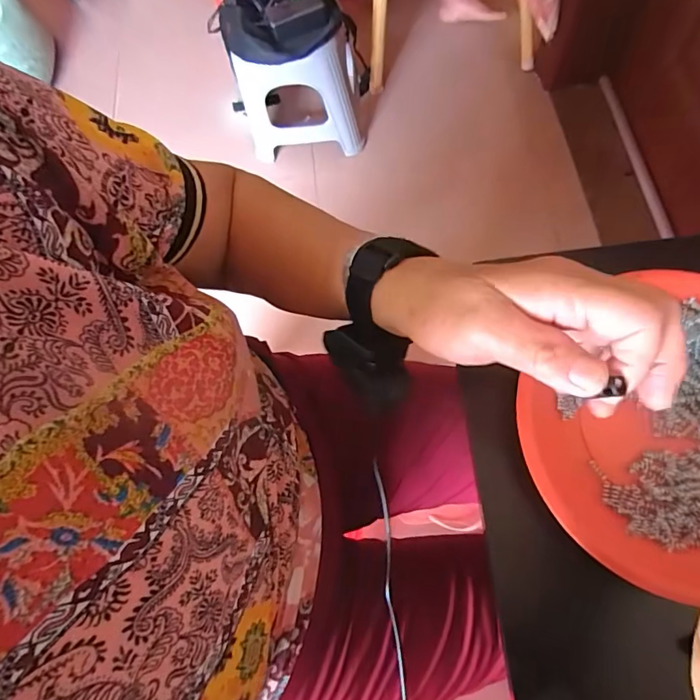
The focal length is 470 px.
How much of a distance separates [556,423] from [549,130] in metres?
1.317

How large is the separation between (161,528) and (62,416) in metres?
0.069

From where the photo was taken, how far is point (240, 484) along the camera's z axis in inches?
11.50

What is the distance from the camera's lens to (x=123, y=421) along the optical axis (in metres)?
0.227

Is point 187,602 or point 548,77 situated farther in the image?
point 548,77

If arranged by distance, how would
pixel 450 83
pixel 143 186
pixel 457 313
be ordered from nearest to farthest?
1. pixel 457 313
2. pixel 143 186
3. pixel 450 83

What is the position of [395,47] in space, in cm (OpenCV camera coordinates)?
(16.8, -105.0, 157.8)

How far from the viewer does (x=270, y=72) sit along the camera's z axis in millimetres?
1092

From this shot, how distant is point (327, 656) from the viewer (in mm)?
433

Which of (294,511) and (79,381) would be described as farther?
(294,511)

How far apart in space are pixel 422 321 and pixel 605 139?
1309 mm

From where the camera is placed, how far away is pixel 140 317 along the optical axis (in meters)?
0.243

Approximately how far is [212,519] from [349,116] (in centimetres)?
119.9

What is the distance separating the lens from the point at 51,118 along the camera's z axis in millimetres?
230

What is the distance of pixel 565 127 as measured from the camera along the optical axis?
1.293m

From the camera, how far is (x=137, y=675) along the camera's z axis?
209 millimetres

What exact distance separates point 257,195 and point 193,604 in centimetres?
25.7

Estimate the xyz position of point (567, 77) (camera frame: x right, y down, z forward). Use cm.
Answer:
(64.4, -80.2, 130.1)

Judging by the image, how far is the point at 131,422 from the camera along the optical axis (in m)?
0.230

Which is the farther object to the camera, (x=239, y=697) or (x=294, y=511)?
(x=294, y=511)

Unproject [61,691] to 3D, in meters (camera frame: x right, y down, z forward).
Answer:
(-0.106, 0.127, 0.188)

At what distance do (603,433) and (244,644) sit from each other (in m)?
0.247

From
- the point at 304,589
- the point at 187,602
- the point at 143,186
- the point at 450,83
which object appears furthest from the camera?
the point at 450,83
